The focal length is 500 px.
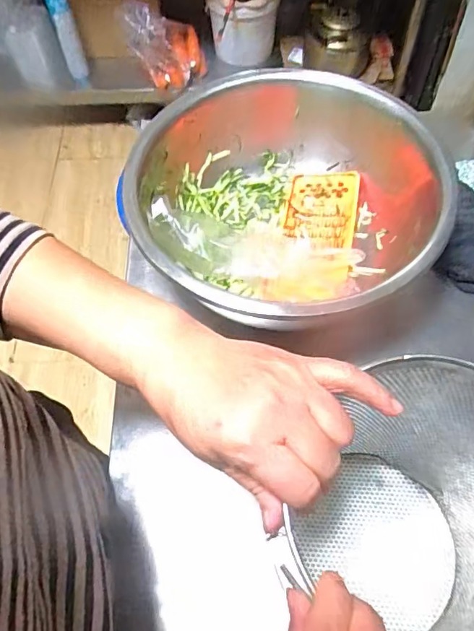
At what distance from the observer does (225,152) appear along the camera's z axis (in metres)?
0.642

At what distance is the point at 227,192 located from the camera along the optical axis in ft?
2.128

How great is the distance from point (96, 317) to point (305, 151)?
45.0 cm

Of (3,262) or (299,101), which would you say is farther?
(299,101)

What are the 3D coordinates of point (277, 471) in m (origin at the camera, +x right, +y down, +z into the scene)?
(0.020, 0.077, 0.247)

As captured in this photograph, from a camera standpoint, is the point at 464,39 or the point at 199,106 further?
the point at 464,39

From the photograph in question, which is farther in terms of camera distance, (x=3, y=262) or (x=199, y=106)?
(x=199, y=106)

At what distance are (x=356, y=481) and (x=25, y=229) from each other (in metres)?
0.363

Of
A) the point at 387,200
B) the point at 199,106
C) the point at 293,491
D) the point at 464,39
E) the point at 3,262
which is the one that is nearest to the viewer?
the point at 293,491

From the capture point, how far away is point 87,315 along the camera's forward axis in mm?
296

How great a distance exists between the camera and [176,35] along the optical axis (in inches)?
63.76

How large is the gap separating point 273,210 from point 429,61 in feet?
4.299

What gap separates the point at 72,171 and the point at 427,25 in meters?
1.296

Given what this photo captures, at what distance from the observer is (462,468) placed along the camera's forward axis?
38.5cm

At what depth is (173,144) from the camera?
588mm

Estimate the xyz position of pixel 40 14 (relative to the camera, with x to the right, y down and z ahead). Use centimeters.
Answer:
(-63.5, -97.3, 162.6)

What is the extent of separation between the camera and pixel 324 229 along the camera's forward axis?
1.979 ft

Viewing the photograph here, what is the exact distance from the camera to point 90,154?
1809 mm

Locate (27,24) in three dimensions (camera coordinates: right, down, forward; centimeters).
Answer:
(-68.5, -95.2, 164.1)

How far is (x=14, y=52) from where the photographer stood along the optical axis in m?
1.734

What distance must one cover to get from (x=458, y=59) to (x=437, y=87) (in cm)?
10.2

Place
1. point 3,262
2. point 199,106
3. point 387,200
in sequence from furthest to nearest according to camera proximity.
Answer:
point 387,200, point 199,106, point 3,262

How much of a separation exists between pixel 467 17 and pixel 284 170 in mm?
1242
